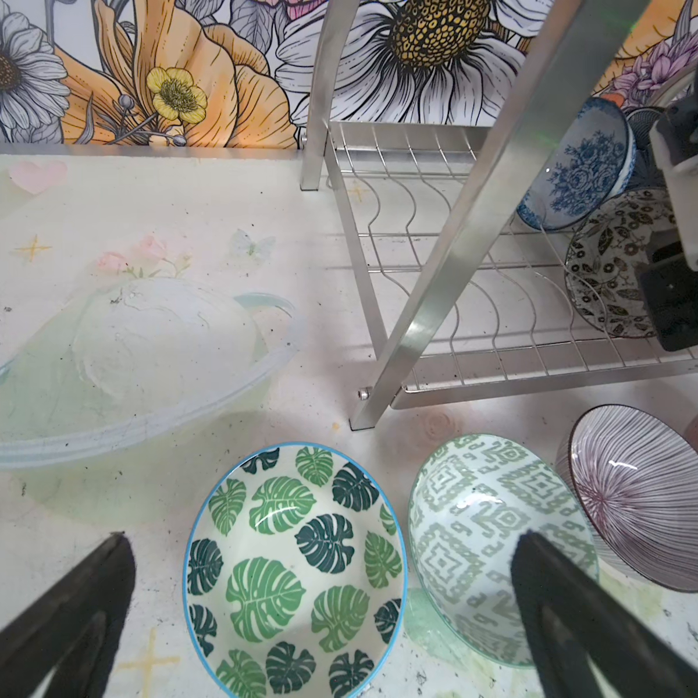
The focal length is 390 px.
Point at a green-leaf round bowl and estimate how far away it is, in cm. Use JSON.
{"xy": [295, 567], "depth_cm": 25.6}
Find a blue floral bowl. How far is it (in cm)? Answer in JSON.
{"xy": [579, 163], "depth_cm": 42.0}
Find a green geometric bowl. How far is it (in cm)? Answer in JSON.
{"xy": [464, 513], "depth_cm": 28.8}
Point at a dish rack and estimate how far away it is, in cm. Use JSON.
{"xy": [447, 242], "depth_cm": 15.5}
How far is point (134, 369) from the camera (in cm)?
31.2
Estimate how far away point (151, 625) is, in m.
0.238
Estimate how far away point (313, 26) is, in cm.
39.8
